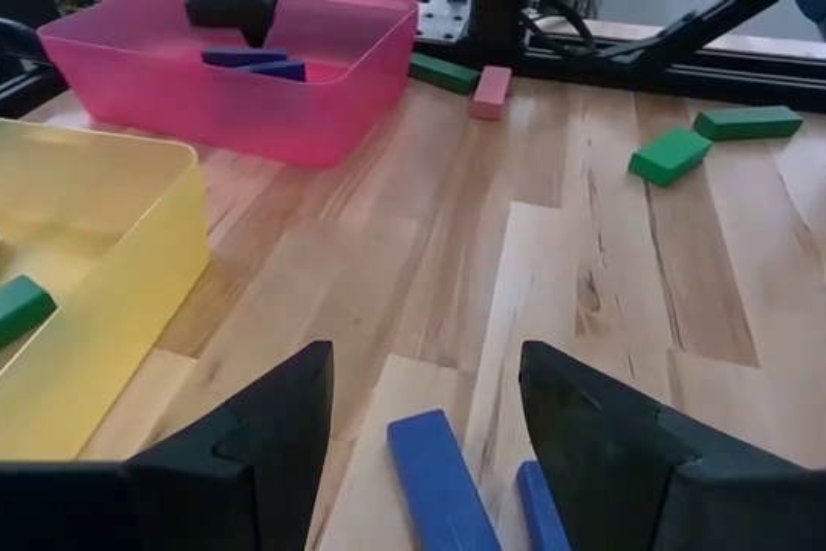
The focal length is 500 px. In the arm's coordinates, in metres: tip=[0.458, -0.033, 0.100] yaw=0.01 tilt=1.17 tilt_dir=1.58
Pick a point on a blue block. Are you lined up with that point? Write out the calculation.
Blue block: pixel (453, 525)
Spot straight below the gripper: (416, 530)
Error right in the image ≈ 0.013 m
Error up in the image ≈ 0.002 m
Image right, in the arm's axes = (cos(yaw), sin(yaw)) = (cos(0.01), sin(0.01)) = (1.000, 0.010)
Image up, in the arm's axes = (-sin(yaw), cos(yaw)) = (-0.010, 1.000)
Move = error right × image right + error up × image up = 0.013 × (1.000, 0.010) + 0.002 × (-0.010, 1.000) = (0.013, 0.002) m
Goal = tip + move = (0.458, -0.033) + (0.013, 0.002) = (0.471, -0.031) m
Length of the move = √(0.013² + 0.002²) = 0.013 m
Lined up (within 0.02 m)? 0.013 < 0.02, so yes
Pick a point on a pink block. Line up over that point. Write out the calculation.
Pink block: pixel (494, 81)
Spot straight below the gripper: (416, 530)
Error right in the image ≈ 0.082 m
Error up in the image ≈ 0.365 m
Image right, in the arm's axes = (cos(yaw), sin(yaw)) = (cos(0.01), sin(0.01)) = (1.000, 0.010)
Image up, in the arm's axes = (-sin(yaw), cos(yaw)) = (-0.010, 1.000)
Move = error right × image right + error up × image up = 0.082 × (1.000, 0.010) + 0.365 × (-0.010, 1.000) = (0.078, 0.366) m
Goal = tip + move = (0.458, -0.033) + (0.078, 0.366) = (0.536, 0.333) m
Length of the move = √(0.078² + 0.366²) = 0.374 m
Already lined up (within 0.02 m)? 0.374 ≥ 0.02, so no
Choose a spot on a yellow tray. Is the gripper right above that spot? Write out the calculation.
Yellow tray: pixel (86, 196)
Spot straight below the gripper: (416, 530)
Error right in the image ≈ -0.190 m
Error up in the image ≈ 0.181 m
Image right, in the arm's axes = (cos(yaw), sin(yaw)) = (cos(0.01), sin(0.01)) = (1.000, 0.010)
Image up, in the arm's axes = (-sin(yaw), cos(yaw)) = (-0.010, 1.000)
Move = error right × image right + error up × image up = -0.190 × (1.000, 0.010) + 0.181 × (-0.010, 1.000) = (-0.192, 0.179) m
Goal = tip + move = (0.458, -0.033) + (-0.192, 0.179) = (0.266, 0.146) m
Length of the move = √((-0.192)² + 0.179²) = 0.262 m
Lined up (within 0.02 m)? 0.262 ≥ 0.02, so no
